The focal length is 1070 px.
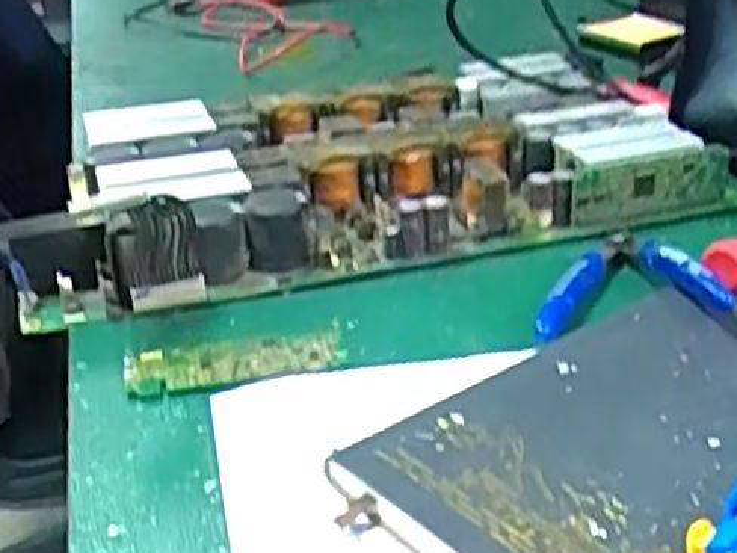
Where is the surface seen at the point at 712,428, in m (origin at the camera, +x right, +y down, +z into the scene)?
(0.119, 0.052, 0.369)

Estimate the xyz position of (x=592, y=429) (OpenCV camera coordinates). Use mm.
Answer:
(77, 52, 365)

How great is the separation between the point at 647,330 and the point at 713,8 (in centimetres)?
28.5

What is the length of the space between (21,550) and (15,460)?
468mm

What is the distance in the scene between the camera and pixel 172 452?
38.9 centimetres

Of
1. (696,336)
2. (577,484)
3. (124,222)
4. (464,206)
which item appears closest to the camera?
(577,484)

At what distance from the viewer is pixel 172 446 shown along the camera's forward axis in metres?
0.393

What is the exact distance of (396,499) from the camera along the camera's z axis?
346 mm

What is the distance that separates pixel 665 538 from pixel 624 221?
254 mm

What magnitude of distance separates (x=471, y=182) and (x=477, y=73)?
16.4cm

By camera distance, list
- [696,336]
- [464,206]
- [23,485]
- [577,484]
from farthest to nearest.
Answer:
[23,485], [464,206], [696,336], [577,484]

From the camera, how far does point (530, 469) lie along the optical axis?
35.2 cm

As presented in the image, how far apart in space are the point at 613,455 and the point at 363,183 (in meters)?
0.243

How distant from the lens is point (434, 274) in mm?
516

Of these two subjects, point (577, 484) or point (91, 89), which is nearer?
point (577, 484)

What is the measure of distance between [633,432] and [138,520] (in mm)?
168

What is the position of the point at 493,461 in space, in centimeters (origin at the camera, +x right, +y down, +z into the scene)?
(4.1, 6.1, 35.5)

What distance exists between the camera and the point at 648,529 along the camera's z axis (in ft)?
1.058

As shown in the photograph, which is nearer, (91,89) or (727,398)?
(727,398)

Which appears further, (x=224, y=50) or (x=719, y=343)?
(x=224, y=50)

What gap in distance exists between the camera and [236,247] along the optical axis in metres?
0.500

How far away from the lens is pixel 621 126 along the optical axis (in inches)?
23.31

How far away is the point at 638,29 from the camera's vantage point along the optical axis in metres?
0.882
